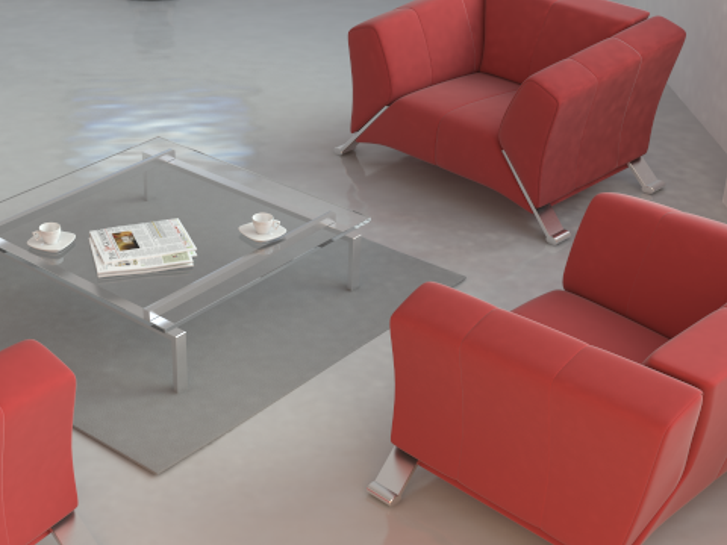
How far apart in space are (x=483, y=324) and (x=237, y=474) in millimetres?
993

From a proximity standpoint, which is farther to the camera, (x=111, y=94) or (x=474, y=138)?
(x=111, y=94)

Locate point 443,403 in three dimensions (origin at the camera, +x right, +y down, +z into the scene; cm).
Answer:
(23, 38, 391)

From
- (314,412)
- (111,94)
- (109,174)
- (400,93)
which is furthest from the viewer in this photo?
(111,94)

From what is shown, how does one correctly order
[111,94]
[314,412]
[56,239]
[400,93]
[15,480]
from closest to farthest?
[15,480]
[314,412]
[56,239]
[400,93]
[111,94]

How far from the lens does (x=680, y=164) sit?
638cm

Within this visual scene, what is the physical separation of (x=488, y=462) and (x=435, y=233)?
1944 mm

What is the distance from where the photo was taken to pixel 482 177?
5.71 metres

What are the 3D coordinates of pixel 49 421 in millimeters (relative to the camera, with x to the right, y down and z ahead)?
(-841, 399, 3544)

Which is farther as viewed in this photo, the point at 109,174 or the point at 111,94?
the point at 111,94

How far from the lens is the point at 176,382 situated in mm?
4534

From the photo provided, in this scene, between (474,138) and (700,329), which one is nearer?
(700,329)

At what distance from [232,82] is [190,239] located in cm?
243

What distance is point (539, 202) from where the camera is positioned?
18.4 ft

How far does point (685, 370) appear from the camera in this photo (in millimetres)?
3463

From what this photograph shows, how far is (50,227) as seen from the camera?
4872mm

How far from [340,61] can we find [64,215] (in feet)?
9.03

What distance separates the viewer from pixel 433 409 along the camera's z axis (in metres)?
3.95

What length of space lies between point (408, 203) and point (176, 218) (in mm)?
1282

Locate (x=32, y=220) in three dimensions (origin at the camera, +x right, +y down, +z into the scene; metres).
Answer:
(-1.25, -0.20, 5.02)

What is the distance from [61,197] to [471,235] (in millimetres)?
1706

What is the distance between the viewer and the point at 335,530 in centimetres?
398

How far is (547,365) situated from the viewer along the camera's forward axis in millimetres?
3559
